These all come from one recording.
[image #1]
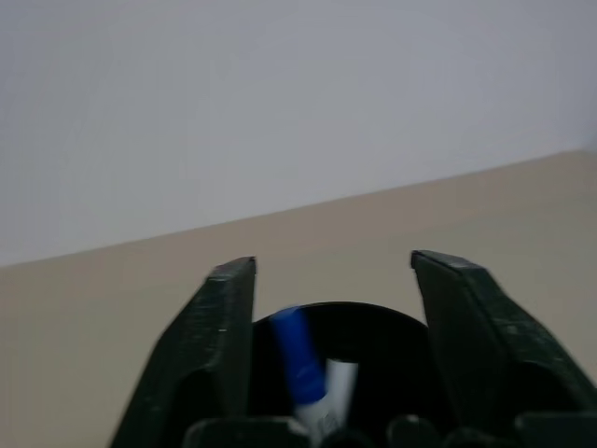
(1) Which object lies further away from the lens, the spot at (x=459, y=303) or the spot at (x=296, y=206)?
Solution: spot at (x=296, y=206)
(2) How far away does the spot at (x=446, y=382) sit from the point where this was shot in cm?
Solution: 8.3
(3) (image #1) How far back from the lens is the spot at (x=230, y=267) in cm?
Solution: 8.8
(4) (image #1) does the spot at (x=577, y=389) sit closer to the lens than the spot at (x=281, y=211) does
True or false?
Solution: true
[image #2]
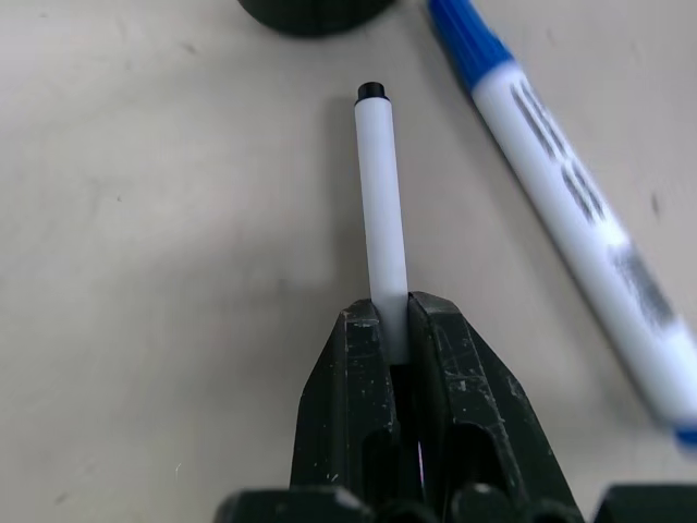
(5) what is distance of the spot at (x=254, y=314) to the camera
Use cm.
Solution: 11.0
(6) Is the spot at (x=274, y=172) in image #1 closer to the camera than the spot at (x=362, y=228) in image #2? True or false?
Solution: false
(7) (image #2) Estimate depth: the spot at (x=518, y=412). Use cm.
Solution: 6.3
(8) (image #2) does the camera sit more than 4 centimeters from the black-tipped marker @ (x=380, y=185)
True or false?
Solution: true
